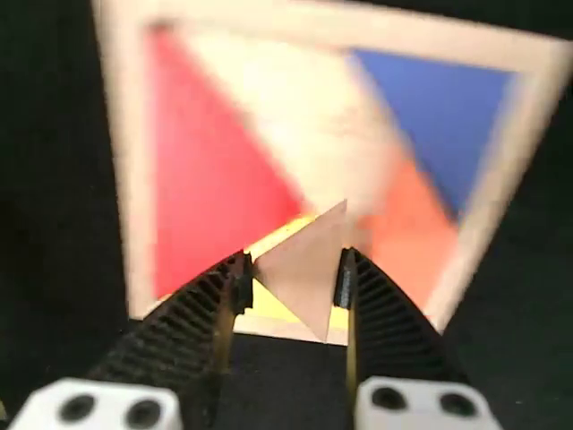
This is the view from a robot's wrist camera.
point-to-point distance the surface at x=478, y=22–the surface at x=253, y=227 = 93mm
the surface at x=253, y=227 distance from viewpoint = 146mm
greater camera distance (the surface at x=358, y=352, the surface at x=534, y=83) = the surface at x=534, y=83
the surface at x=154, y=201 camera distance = 139mm
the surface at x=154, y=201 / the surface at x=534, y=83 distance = 122mm
